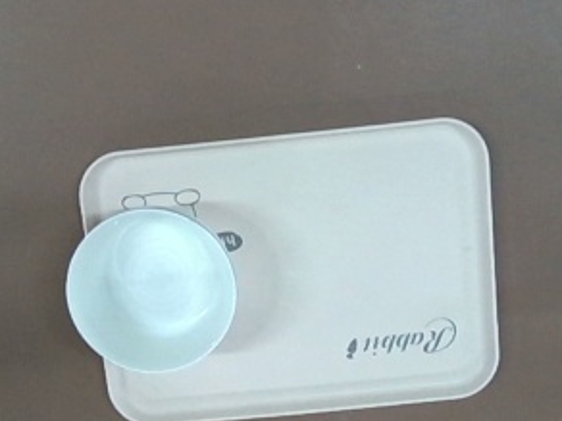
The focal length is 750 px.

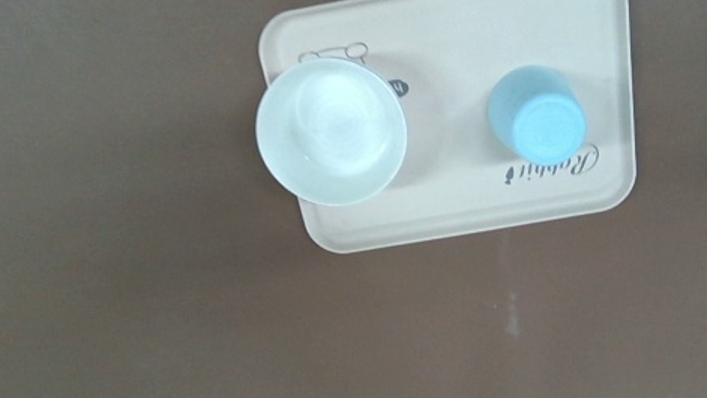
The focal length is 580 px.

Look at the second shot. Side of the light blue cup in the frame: right.
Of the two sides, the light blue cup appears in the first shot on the left.
